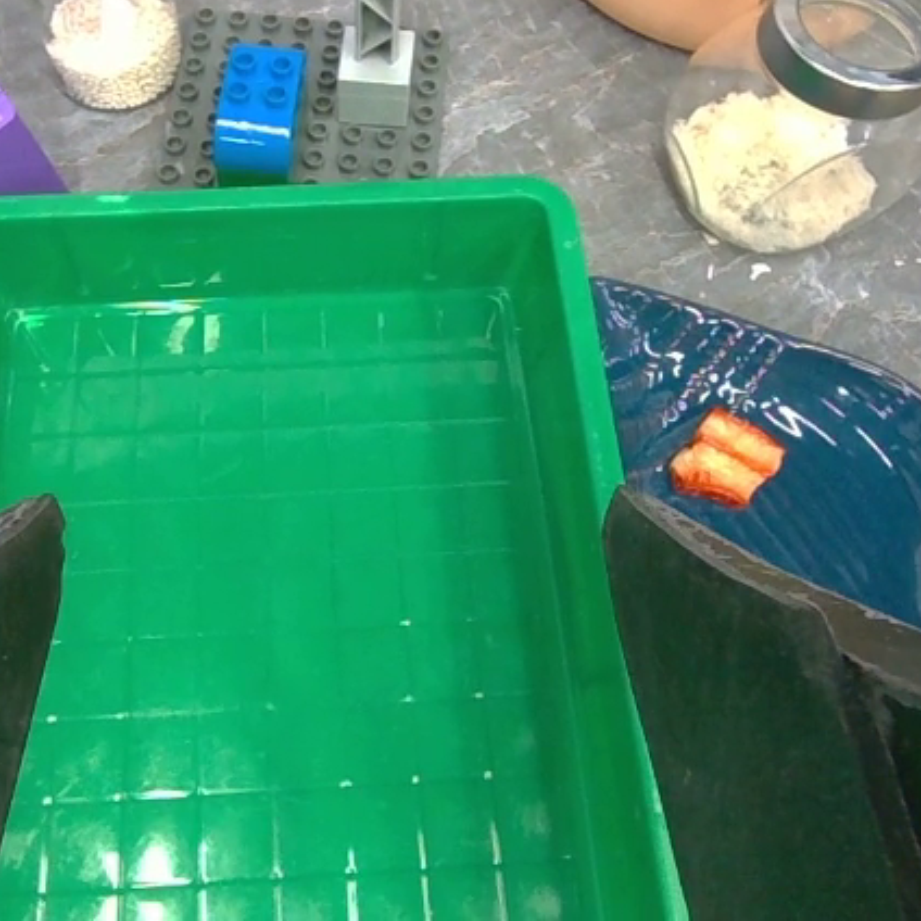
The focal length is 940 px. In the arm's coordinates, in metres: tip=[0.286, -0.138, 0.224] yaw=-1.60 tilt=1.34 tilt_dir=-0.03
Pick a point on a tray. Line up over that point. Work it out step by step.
Tray: at (276, 368)
Spot straight below the gripper: (333, 713)
Offset right in the image ≈ -0.024 m
Offset up in the image ≈ 0.137 m
Image right, in the arm's axes = (cos(yaw), sin(yaw)) = (cos(-1.60), sin(-1.60)) = (-0.029, -1.000)
Image up, in the arm's axes = (-sin(yaw), cos(yaw)) = (1.000, -0.029)
Move = offset right × image right + offset up × image up = -0.024 × (-0.029, -1.000) + 0.137 × (1.000, -0.029) = (0.138, 0.020) m
New position = tip + move = (0.286, -0.138) + (0.138, 0.020) = (0.424, -0.118) m
Distance to move = √(0.138² + 0.020²) = 0.139 m
Lined up before moving (within 0.02 m)? 0.139 ≥ 0.02, so no
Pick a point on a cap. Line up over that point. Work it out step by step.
Cap: at (859, 83)
Spot straight below the gripper: (333, 713)
Offset right in the image ≈ 0.184 m
Offset up in the image ≈ 0.196 m
Image right, in the arm's axes = (cos(yaw), sin(yaw)) = (cos(-1.60), sin(-1.60)) = (-0.029, -1.000)
Image up, in the arm's axes = (-sin(yaw), cos(yaw)) = (1.000, -0.029)
Move = offset right × image right + offset up × image up = 0.184 × (-0.029, -1.000) + 0.196 × (1.000, -0.029) = (0.191, -0.190) m
New position = tip + move = (0.286, -0.138) + (0.191, -0.190) = (0.477, -0.328) m
Distance to move = √(0.191² + (-0.190)²) = 0.269 m
Lined up before moving (within 0.02 m)? 0.269 ≥ 0.02, so no
